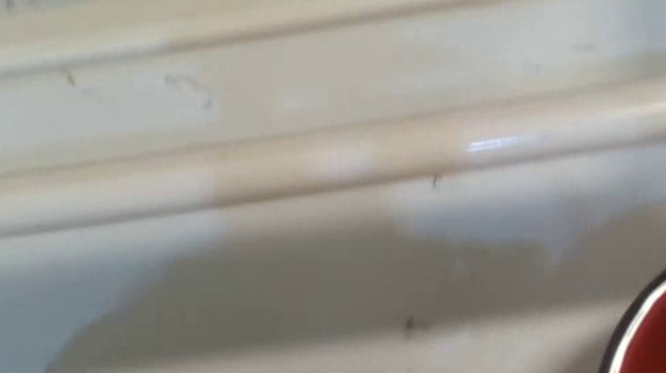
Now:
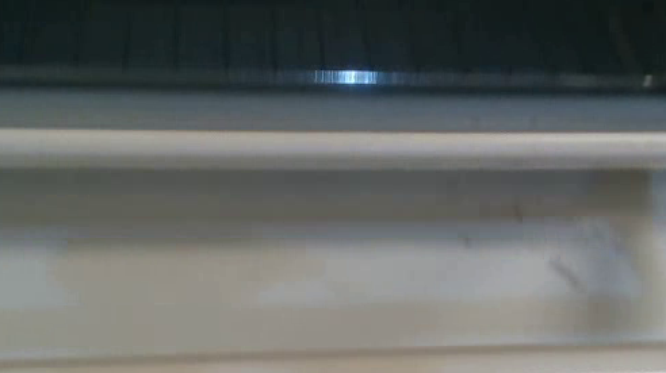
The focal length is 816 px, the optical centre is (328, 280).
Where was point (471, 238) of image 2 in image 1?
out of view
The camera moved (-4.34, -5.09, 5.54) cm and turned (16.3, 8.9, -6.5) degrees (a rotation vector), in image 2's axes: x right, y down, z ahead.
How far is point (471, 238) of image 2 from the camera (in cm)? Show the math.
Match in image 1: out of view, so can't triangulate
Depth by eye ~ 42.3 cm
